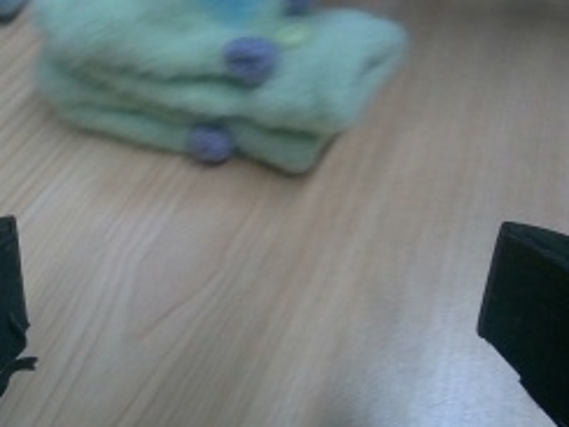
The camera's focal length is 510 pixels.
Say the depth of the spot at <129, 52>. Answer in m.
0.155 m
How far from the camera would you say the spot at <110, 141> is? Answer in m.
0.179 m
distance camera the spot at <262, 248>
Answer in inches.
6.2 in
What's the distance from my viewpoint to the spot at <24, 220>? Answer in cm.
15.3 cm
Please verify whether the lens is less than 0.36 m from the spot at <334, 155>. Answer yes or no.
Yes
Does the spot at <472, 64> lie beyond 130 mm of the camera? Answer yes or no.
Yes
